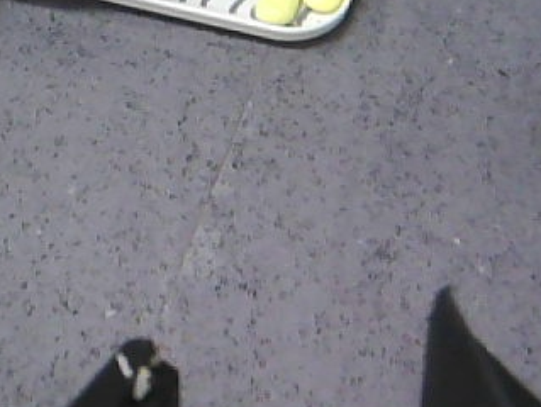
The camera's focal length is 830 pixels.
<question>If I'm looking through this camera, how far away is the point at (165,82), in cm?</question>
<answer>about 41.9 centimeters</answer>
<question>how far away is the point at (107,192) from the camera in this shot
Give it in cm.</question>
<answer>about 37.9 centimeters</answer>
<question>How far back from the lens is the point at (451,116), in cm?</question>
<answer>about 41.2 centimeters</answer>
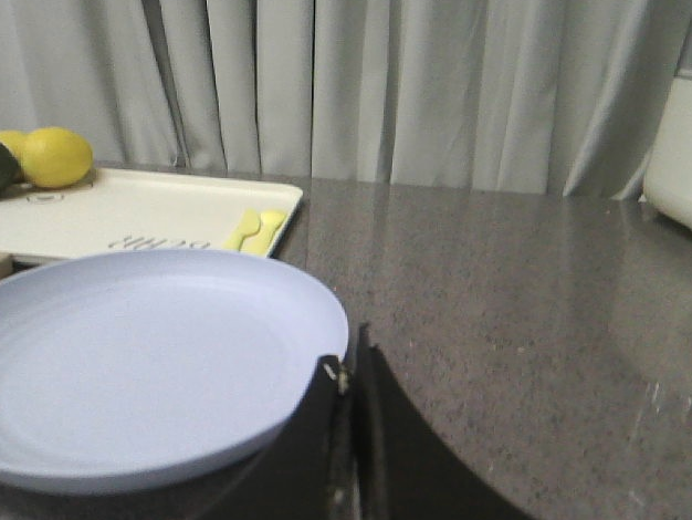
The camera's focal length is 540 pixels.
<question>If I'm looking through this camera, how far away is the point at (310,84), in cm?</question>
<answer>about 72.2 centimeters</answer>
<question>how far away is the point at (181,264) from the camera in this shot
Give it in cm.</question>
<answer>about 40.3 centimeters</answer>
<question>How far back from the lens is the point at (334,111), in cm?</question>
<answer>about 73.2 centimeters</answer>
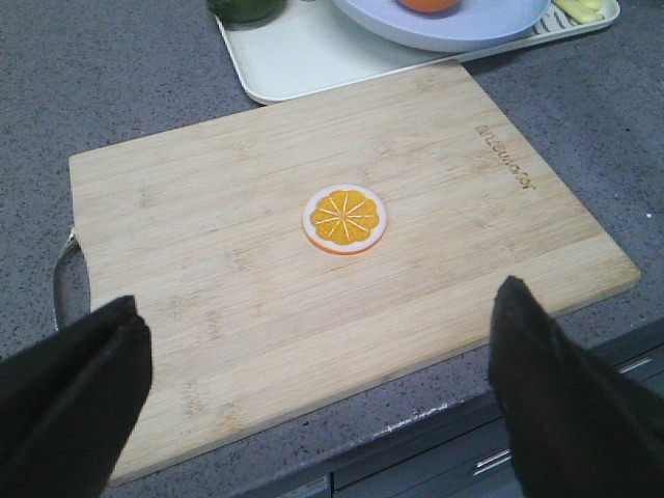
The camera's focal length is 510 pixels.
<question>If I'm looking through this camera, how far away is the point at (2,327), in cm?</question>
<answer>about 31.8 centimeters</answer>
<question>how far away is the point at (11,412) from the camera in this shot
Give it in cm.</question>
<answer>about 6.6 centimeters</answer>
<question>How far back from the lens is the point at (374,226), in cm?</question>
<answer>about 34.0 centimeters</answer>
